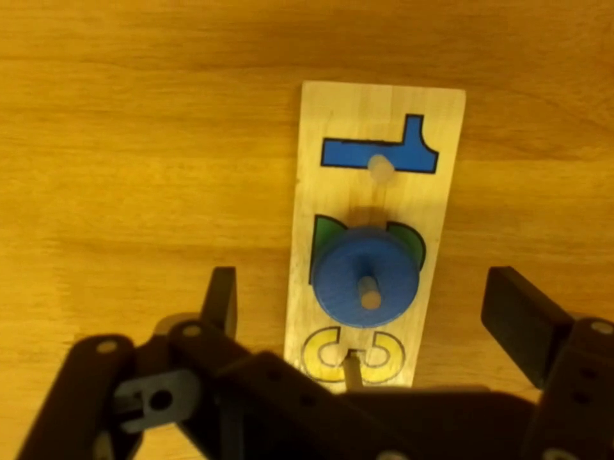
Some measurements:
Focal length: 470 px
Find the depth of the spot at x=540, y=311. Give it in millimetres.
134 mm
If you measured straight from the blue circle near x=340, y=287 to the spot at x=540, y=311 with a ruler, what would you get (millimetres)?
63 mm
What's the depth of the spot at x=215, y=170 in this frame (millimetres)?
171 mm
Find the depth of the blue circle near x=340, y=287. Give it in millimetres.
170 mm
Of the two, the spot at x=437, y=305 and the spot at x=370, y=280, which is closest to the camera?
the spot at x=370, y=280
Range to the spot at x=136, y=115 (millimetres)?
163 mm
